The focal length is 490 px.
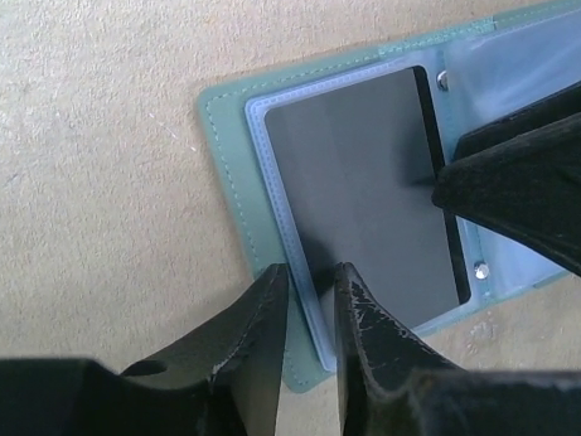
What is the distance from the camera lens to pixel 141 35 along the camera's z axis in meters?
0.137

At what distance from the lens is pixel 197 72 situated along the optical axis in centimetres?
14.2

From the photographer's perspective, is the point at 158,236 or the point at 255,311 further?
the point at 158,236

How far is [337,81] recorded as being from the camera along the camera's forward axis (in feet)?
0.487

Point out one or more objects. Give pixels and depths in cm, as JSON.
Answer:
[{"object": "grey card", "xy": [357, 189], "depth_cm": 15.7}, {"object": "bench", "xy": [81, 37], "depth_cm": 13.4}, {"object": "holder", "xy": [521, 51], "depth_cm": 15.9}]

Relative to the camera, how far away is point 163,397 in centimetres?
4.3

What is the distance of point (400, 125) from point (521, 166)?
4.4 centimetres

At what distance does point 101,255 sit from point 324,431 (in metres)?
0.100

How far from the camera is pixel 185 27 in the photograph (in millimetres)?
139

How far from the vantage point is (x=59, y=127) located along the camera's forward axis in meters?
0.138

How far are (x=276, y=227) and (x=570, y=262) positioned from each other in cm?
8.5

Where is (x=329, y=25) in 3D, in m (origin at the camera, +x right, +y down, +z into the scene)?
(0.012, -0.059, 0.148)

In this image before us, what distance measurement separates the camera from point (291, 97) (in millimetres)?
146

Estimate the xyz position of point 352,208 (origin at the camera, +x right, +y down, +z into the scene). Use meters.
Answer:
(0.020, -0.003, 0.158)

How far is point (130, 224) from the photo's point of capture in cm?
14.8

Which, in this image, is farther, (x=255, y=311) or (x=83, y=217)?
(x=83, y=217)

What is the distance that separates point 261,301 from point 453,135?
92 mm

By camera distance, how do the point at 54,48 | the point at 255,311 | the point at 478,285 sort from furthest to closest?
the point at 478,285 → the point at 54,48 → the point at 255,311
